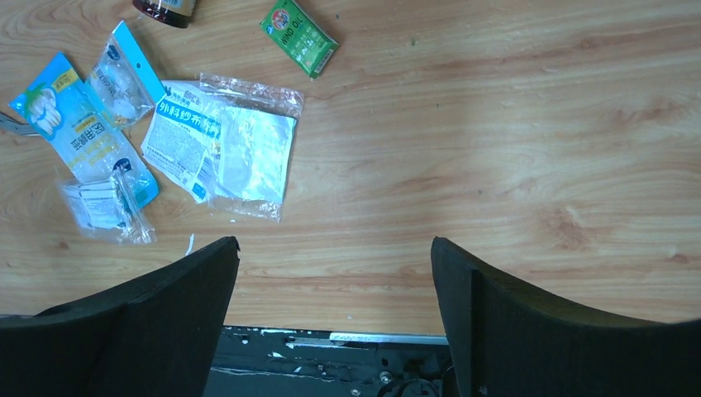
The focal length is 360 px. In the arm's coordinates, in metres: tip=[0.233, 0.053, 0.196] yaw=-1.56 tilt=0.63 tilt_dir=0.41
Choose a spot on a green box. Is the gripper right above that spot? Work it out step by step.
Green box: pixel (288, 24)
Spot straight below the gripper: (396, 161)
Offset right in the image ≈ -0.089 m
Offset up in the image ≈ 0.112 m
Image right, in the arm's axes = (cos(yaw), sin(yaw)) = (cos(-1.56), sin(-1.56)) = (0.011, -1.000)
Image up, in the arm's axes = (-sin(yaw), cos(yaw)) = (1.000, 0.011)
Move = offset right × image right + offset up × image up = -0.089 × (0.011, -1.000) + 0.112 × (1.000, 0.011) = (0.111, 0.090) m
New position = tip + move = (0.233, 0.053) + (0.111, 0.090) = (0.344, 0.143) m
Distance to move = √(0.111² + 0.090²) = 0.143 m
Lined up (within 0.02 m)? 0.143 ≥ 0.02, so no
